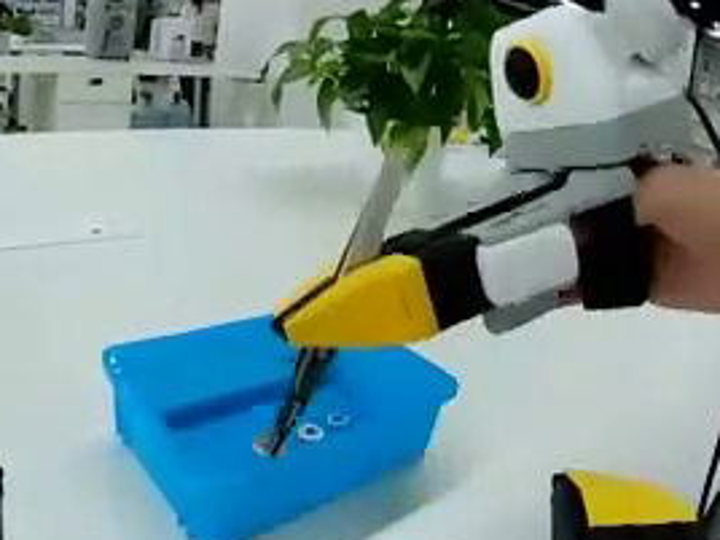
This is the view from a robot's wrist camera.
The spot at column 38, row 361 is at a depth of 33.6cm.
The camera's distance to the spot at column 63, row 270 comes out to 46.5cm.
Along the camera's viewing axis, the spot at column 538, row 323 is 52.8cm out.
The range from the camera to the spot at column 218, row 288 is 49.1cm.
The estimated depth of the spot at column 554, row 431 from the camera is 37.0cm.
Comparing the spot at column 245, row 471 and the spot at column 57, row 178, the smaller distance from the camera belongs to the spot at column 245, row 471.
